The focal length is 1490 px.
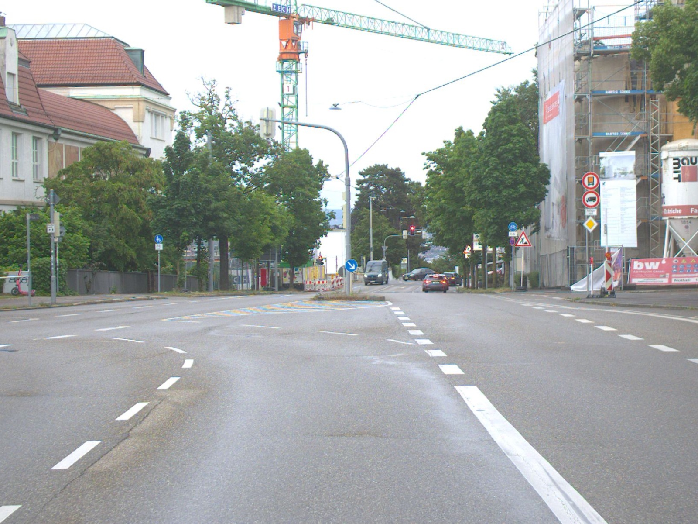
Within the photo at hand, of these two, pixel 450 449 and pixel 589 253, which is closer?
pixel 450 449

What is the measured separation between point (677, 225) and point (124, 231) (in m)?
27.7

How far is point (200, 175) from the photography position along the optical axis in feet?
241

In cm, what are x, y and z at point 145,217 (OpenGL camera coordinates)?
(-1052, 228, -7718)

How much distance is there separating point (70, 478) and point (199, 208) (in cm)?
6385

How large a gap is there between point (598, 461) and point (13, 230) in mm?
56123

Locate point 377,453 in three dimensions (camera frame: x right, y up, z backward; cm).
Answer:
(21, -143, -1124)

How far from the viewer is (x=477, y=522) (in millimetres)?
8341

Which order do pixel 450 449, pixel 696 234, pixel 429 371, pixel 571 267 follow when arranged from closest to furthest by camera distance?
pixel 450 449 < pixel 429 371 < pixel 696 234 < pixel 571 267

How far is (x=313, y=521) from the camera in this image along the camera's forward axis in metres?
8.38

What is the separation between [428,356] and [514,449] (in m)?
9.90

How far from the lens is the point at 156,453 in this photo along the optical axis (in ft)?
37.1

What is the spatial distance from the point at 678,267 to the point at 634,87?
10741 mm

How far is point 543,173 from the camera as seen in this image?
2810 inches

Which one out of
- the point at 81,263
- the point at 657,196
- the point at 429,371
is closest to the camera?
the point at 429,371

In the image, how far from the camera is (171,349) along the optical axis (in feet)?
75.2

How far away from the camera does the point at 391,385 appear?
16.7 meters

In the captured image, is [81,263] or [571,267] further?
[571,267]

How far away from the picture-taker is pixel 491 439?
12081 mm

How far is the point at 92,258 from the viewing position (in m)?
66.9

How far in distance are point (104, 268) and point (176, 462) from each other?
5878 centimetres

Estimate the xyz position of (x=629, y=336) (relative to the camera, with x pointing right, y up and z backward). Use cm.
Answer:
(499, -130, -2653)

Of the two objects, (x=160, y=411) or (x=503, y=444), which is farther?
(x=160, y=411)
